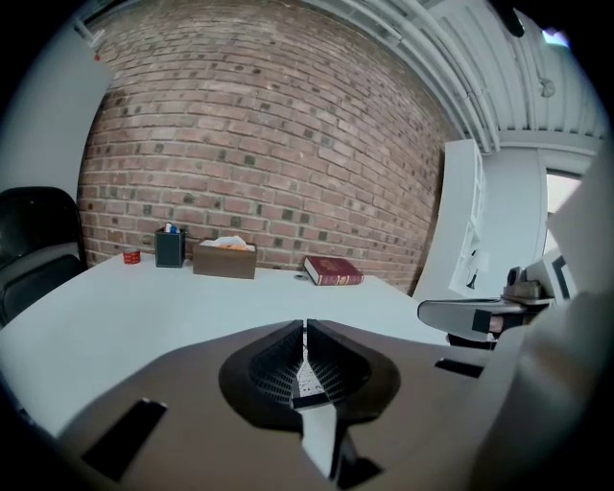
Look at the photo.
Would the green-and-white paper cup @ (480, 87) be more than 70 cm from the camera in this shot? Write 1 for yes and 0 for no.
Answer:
I don't see the green-and-white paper cup anywhere in the frame.
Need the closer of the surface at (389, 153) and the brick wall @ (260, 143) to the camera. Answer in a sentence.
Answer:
Between the brick wall @ (260, 143) and the surface at (389, 153), the nearer to the camera turns out to be the brick wall @ (260, 143).
